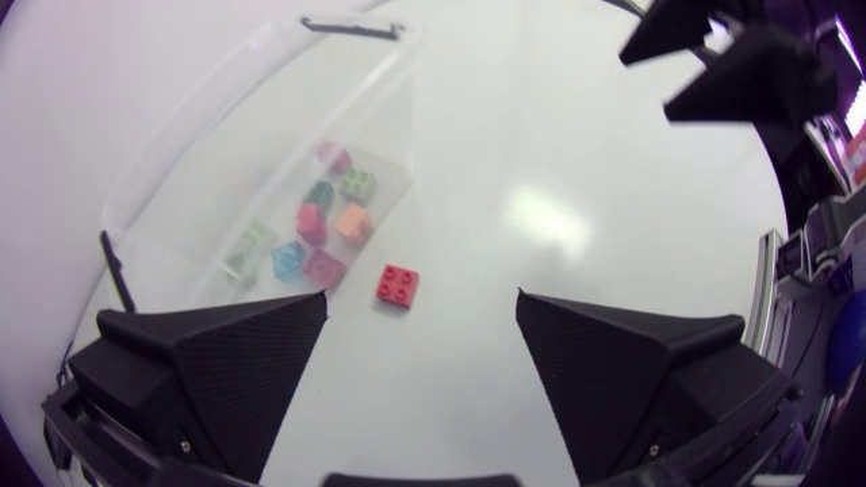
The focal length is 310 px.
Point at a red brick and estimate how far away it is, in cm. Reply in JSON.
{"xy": [395, 286], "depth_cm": 27.2}
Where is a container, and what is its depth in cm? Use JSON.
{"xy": [204, 135], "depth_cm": 22.7}
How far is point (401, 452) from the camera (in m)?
0.219
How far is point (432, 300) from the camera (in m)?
0.281
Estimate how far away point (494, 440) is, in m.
0.216
